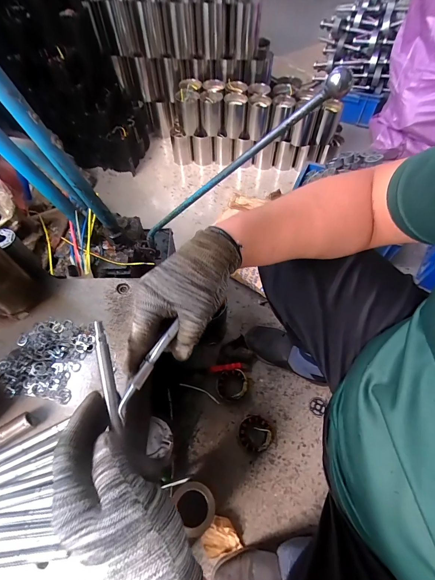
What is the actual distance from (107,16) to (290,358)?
1.409 metres

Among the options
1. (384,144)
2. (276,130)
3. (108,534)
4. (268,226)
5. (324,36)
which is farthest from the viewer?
(324,36)

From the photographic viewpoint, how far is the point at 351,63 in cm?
131.9

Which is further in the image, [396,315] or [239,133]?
[239,133]

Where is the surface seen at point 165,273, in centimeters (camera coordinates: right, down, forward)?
(-5.1, -1.6, 28.6)

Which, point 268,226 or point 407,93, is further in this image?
point 407,93

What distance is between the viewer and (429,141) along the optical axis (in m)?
1.153

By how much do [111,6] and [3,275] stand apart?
4.148 feet

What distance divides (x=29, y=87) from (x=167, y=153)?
554 millimetres

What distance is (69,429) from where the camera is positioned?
0.231 metres

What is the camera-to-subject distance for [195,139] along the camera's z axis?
125.6cm

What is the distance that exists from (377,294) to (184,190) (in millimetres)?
1004

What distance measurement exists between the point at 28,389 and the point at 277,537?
61.8 centimetres

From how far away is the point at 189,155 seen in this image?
4.310ft

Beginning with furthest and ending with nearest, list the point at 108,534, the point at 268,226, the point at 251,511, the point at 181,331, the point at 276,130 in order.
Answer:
the point at 251,511, the point at 276,130, the point at 268,226, the point at 181,331, the point at 108,534

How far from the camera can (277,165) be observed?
137.1 cm

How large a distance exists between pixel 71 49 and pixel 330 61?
42.98 inches

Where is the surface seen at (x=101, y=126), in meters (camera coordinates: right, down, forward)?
(-0.456, -0.640, 1.166)

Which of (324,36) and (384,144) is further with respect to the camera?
(324,36)

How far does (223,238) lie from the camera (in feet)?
0.977

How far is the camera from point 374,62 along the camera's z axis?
1.260m

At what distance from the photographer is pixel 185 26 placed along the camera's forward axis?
115.5 cm

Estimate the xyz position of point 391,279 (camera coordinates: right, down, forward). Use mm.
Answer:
(280, -16, 459)
